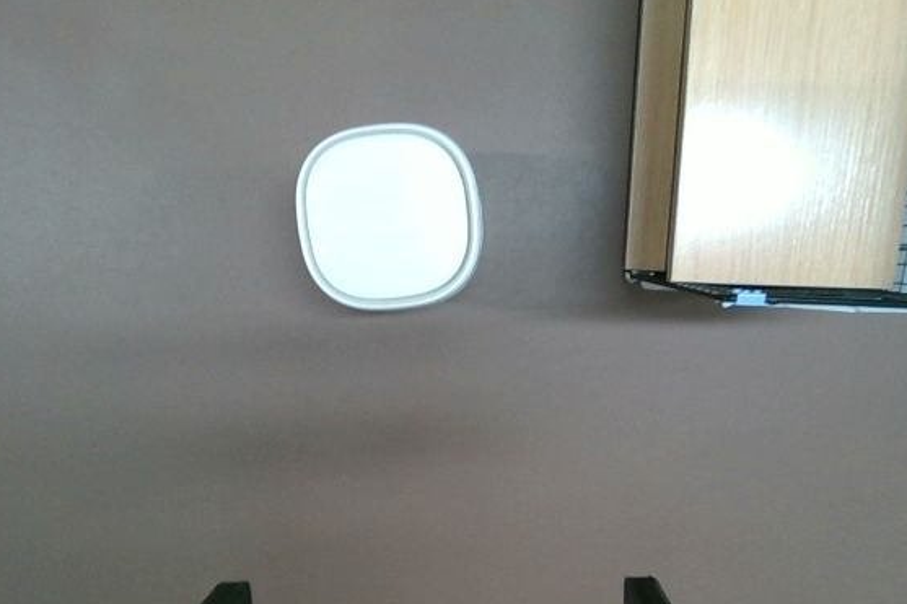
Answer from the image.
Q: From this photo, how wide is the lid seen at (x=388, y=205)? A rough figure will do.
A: Roughly 131mm
